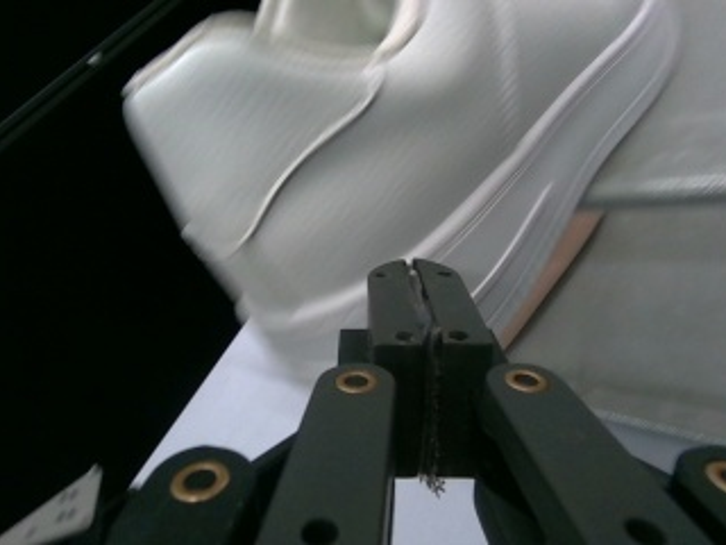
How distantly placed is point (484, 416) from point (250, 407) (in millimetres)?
496

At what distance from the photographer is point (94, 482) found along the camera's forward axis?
40.7 cm

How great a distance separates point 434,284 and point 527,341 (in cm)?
30.2

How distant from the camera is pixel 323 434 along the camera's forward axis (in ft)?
0.200

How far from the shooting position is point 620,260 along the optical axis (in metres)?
0.373

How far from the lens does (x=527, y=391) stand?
68 mm

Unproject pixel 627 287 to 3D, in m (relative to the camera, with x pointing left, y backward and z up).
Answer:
(-0.192, -0.354, -0.011)

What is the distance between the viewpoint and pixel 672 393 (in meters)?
0.289

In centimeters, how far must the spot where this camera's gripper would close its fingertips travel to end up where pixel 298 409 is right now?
40.0

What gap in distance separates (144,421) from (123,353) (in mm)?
185

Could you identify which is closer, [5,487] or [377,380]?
[377,380]

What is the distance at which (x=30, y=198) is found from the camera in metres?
1.031

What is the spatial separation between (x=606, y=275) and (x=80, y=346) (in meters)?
1.118

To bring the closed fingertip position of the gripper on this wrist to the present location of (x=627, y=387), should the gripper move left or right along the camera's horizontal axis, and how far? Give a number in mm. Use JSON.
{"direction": "right", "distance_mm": 157}

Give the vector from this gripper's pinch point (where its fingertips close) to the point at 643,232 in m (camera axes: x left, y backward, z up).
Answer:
(-0.207, -0.265, 0.039)

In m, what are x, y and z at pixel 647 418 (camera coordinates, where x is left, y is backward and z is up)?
(-0.168, -0.287, -0.086)

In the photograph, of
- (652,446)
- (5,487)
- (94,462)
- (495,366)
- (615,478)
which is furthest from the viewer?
(94,462)

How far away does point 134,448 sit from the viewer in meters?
1.211

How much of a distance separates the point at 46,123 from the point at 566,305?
3.656 ft

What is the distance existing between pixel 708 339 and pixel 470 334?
0.292 m

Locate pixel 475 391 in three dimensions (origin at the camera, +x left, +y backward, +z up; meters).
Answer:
(-0.018, -0.078, -0.019)

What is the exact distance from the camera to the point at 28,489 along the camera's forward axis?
3.480 ft

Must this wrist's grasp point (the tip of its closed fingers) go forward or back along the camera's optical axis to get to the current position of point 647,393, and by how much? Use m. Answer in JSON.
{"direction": "forward", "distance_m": 0.185}

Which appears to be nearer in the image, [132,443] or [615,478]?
[615,478]

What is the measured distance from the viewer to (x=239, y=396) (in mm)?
558

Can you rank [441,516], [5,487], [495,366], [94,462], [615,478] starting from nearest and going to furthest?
[615,478] → [495,366] → [441,516] → [5,487] → [94,462]

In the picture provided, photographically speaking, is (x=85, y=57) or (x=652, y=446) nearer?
(x=652, y=446)
